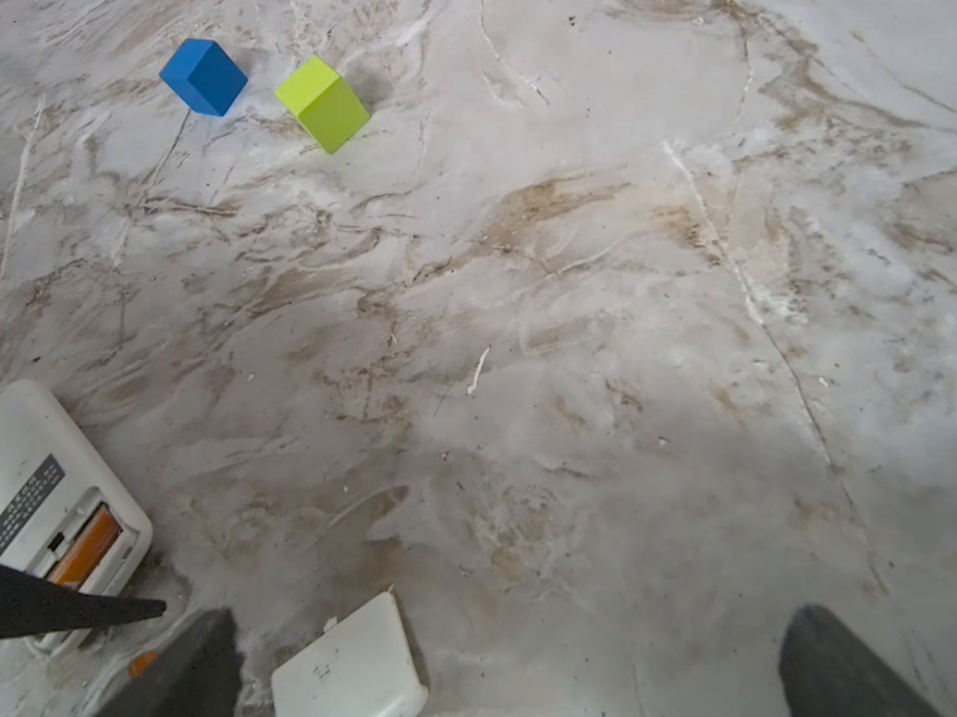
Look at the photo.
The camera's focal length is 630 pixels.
1. If someone slid the white cover located at [349, 697] over to the remote control, would it travel up or down in the frame?
up
2. Which lateral direction decreases the gripper's distance from the white cover located at [349, 697]?
left
3. Left or right: which way does the remote control travel to reach the white cover located at [349, 697] in this shot?
right
